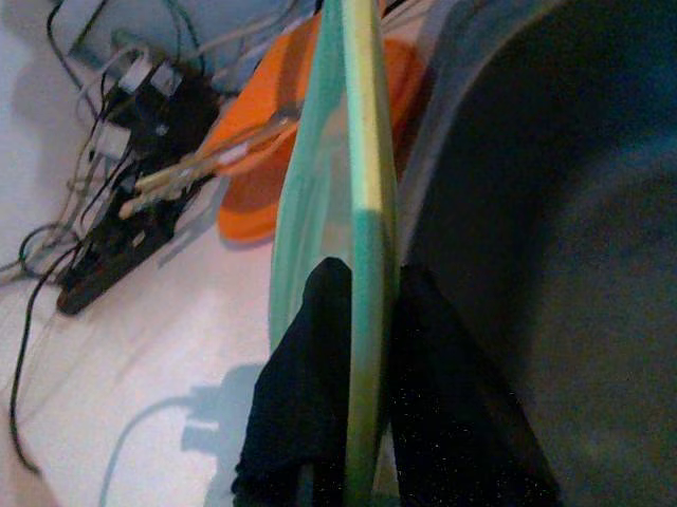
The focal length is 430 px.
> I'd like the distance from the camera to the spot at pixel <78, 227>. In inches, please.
approx. 27.7 inches
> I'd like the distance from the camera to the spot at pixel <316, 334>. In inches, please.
approx. 2.7 inches
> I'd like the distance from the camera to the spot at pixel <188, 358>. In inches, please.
approx. 13.9 inches
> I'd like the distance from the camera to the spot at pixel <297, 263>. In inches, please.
approx. 8.3 inches
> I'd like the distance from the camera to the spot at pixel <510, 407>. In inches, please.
approx. 2.4 inches
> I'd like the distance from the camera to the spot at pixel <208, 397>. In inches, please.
approx. 12.1 inches
